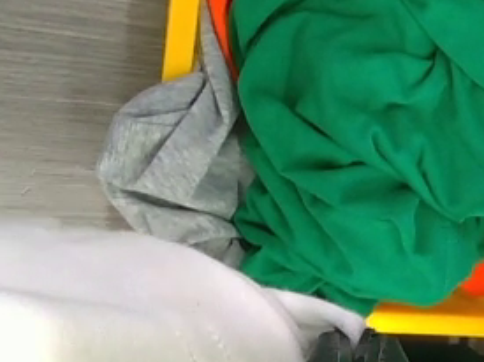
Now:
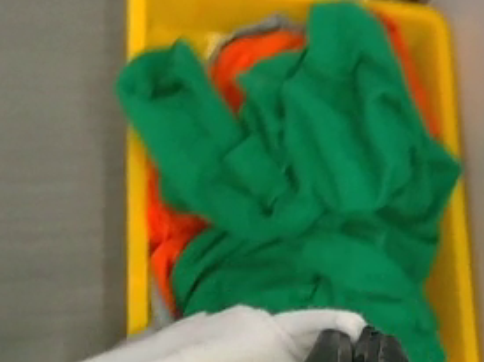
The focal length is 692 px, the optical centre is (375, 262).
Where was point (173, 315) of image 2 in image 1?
[227, 65]
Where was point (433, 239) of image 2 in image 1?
out of view
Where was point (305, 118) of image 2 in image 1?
out of view
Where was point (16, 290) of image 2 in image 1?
out of view
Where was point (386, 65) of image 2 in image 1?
out of view
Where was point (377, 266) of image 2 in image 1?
out of view
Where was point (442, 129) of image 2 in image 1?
out of view
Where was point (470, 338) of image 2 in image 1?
out of view
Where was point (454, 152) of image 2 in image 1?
out of view
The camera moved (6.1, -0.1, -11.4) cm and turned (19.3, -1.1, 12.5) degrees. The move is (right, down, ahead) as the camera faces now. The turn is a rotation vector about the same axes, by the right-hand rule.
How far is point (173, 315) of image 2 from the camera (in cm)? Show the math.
In image 1: (227, 65)
Lens distortion: small
Without the rotation = (227, 65) rotated by (-19.3, 1.1, -12.5) degrees = (232, 335)
Shift in x = 232 − 173 = 59 px
Pixels from centre = 232 − 375 = -143 px
Depth = (focal length × move right − pixels from centre × move ahead) ÷ shift = (692 × 6.1 − (-143) × (-11.4)) ÷ 59 = (4221.2 − 1630.2) ÷ 59 = 2591 ÷ 59 = 43.9 cm
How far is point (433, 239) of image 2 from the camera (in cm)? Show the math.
In image 1: out of view, so can't triangulate
Depth ≈ 53.6 cm
